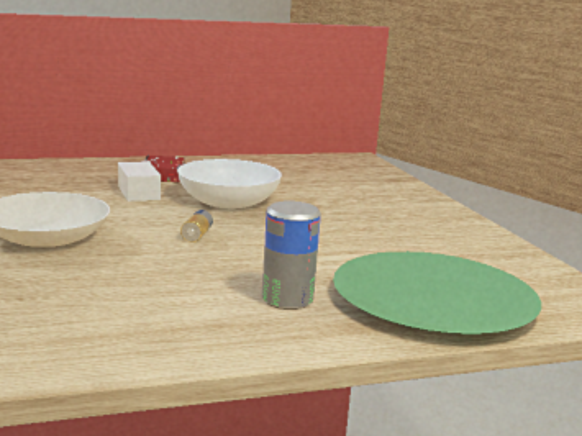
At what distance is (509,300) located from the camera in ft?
3.28

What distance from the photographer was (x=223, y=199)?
1.28 meters

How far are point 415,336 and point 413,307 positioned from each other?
0.248ft

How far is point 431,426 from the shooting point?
2.13 m

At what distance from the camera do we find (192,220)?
3.777 feet

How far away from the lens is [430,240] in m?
1.24

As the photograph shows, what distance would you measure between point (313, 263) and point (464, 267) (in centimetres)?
25.9

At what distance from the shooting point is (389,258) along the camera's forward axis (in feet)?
3.62

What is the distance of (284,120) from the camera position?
5.612 ft

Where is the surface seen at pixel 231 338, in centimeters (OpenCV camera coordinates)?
(-6.6, 13.6, 86.9)

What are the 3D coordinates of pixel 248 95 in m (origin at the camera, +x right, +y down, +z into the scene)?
(-0.090, -0.260, 1.667)

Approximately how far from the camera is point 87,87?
1553 mm

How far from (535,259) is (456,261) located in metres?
0.16

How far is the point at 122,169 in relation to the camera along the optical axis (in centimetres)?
136.3

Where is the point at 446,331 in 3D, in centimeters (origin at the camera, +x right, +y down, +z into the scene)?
(17.6, 12.9, 87.7)

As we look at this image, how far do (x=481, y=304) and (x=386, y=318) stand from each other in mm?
166
